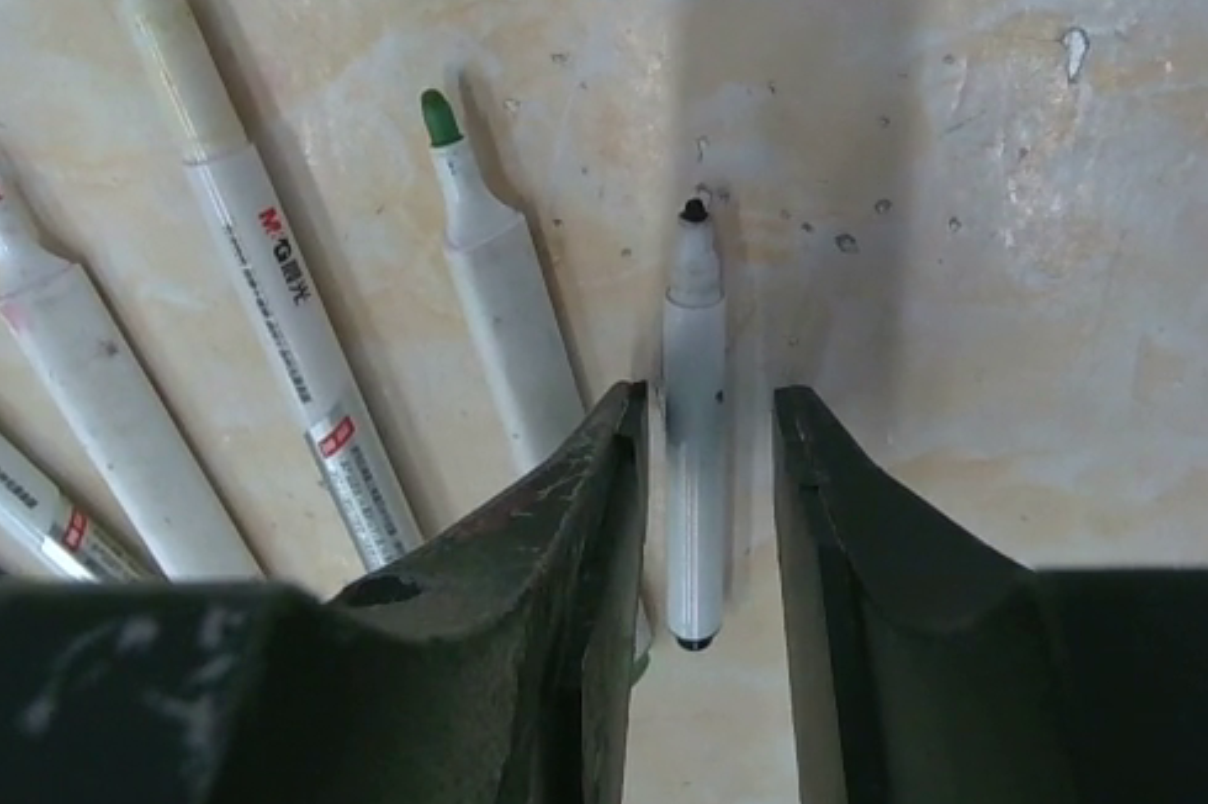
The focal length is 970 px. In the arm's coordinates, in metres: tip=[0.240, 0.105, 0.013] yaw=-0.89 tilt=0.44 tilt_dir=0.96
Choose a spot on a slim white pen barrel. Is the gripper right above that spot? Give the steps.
Slim white pen barrel: at (3, 482)
Spot straight below the gripper: (715, 398)
Error right in the image ≈ -0.129 m
Error up in the image ≈ -0.028 m
Image right, in the arm's axes = (cos(yaw), sin(yaw)) = (cos(-0.89), sin(-0.89)) = (0.629, -0.777)
Image up, in the arm's axes = (-sin(yaw), cos(yaw)) = (0.777, 0.629)
Move = error right × image right + error up × image up = -0.129 × (0.629, -0.777) + (-0.028) × (0.777, 0.629) = (-0.103, 0.083) m
Target = tip + move = (0.240, 0.105) + (-0.103, 0.083) = (0.137, 0.188) m
Length of the move = √((-0.103)² + 0.083²) = 0.132 m
Lined up (within 0.02 m)? 0.132 ≥ 0.02, so no
